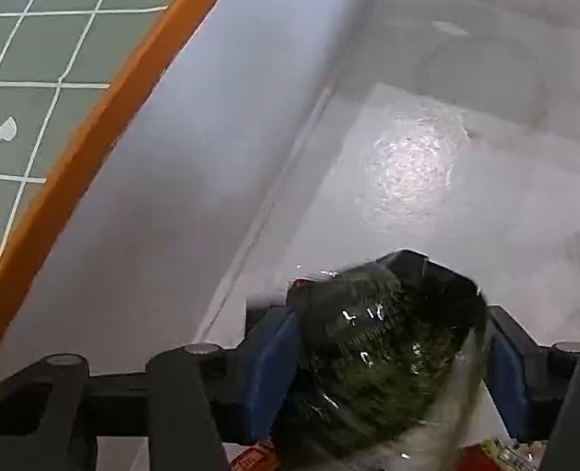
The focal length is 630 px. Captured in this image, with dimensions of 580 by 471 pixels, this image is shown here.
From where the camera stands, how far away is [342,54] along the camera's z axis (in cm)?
25.8

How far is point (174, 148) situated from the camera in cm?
16.0

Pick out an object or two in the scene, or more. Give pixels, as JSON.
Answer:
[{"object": "dark green snack pack", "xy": [383, 352]}]

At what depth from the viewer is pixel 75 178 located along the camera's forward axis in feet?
0.413

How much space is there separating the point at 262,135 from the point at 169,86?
0.069 metres

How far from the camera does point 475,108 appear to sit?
246 millimetres

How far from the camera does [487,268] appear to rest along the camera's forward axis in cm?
22.0

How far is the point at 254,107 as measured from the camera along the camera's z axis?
197 mm

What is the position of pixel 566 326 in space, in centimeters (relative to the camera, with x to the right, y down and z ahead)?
(9.6, 3.4, 20.7)

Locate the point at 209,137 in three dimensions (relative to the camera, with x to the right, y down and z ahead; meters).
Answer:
(-0.023, -0.027, 0.176)

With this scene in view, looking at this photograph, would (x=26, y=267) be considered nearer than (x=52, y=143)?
Yes

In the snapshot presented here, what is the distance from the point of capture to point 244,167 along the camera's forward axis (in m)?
0.208

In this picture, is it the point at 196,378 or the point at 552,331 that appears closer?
the point at 196,378

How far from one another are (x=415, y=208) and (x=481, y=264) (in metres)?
0.033

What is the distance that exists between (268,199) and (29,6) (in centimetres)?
18.9

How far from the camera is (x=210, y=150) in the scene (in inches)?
7.08

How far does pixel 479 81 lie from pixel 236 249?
0.122m

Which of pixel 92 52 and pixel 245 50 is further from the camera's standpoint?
pixel 92 52
